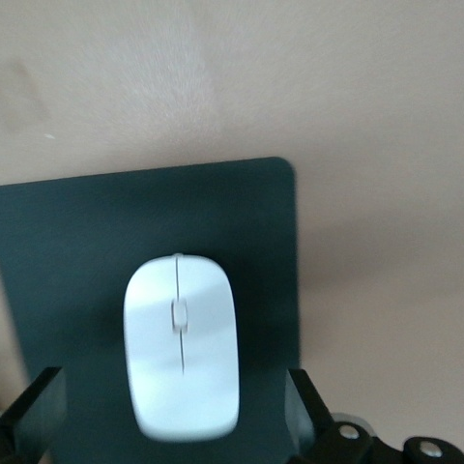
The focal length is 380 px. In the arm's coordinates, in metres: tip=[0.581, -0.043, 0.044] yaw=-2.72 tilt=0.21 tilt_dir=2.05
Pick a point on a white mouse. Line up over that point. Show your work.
White mouse: pixel (181, 343)
Going straight down, the gripper lands at: (179, 341)
Offset right in the picture: about 0.001 m
Offset up in the picture: about -0.002 m
Picture right, in the arm's axes = (cos(yaw), sin(yaw)) = (cos(-2.72), sin(-2.72)) = (-0.912, -0.409)
Picture up, in the arm's axes = (-sin(yaw), cos(yaw)) = (0.409, -0.912)
Move = offset right * picture right + offset up * picture up = 0.001 * (-0.912, -0.409) + (-0.002) * (0.409, -0.912) = (-0.002, 0.001) m
New position = tip + move = (0.581, -0.043) + (-0.002, 0.001) = (0.579, -0.042) m
Distance to move = sqrt((-0.002)^2 + 0.001^2) = 0.002 m
Lined up before moving (within 0.02 m)? 0.002 < 0.02, so yes
